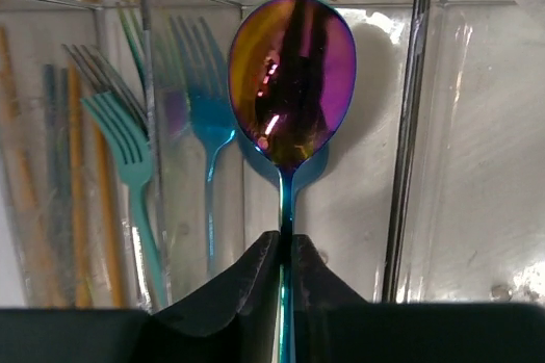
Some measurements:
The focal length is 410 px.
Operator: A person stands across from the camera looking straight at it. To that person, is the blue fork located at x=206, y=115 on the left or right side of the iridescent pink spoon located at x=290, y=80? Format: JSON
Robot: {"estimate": "right"}
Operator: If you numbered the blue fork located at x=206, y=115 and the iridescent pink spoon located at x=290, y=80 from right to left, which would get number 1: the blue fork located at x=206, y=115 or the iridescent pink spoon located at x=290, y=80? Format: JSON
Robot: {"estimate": "the iridescent pink spoon"}
